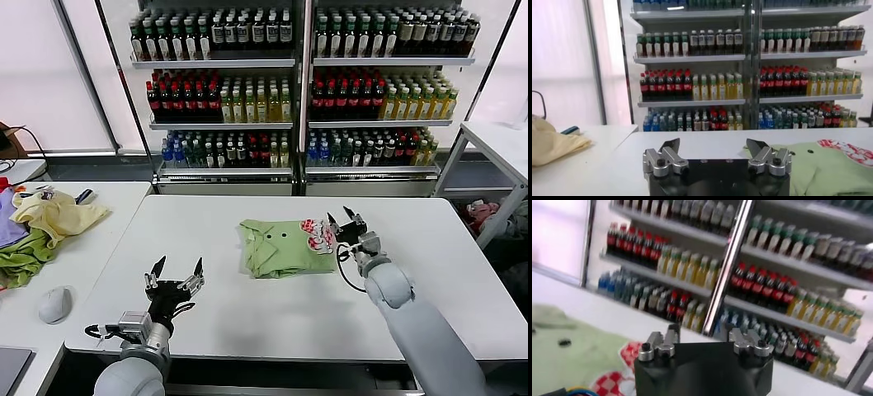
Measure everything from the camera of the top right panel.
true distance the spot at pixel x=837, y=170 to the spot at pixel x=571, y=181 (feet): 2.0
the shirt at x=830, y=165 observed depth (feet): 1.3
estimated depth of the spot at pixel x=626, y=38 (feet): 4.5
closest between the spot at pixel x=603, y=114 and the spot at pixel x=738, y=54: spot at pixel x=738, y=54
the spot at pixel x=550, y=94 distance from lens (feet): 6.8
nearest pick (the spot at pixel x=571, y=181, the spot at pixel x=755, y=89): spot at pixel x=571, y=181
3D distance between the shirt at x=830, y=165 and the spot at pixel x=603, y=114 (feet): 7.7
viewer distance to the spot at pixel x=837, y=170 (feet): 1.3
